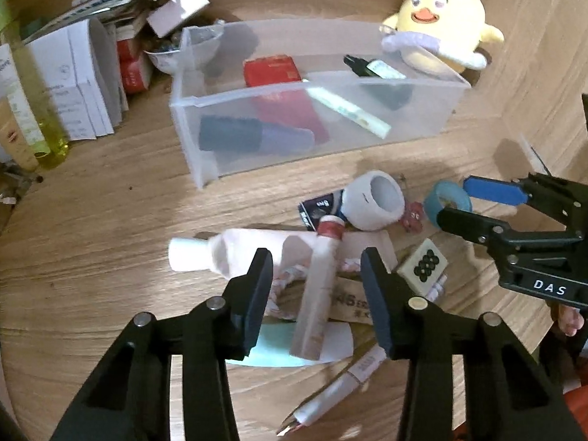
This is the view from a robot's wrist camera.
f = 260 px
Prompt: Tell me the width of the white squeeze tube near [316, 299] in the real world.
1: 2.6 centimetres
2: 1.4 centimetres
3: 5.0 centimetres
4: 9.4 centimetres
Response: 2

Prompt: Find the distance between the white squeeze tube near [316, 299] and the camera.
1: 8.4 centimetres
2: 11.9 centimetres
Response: 2

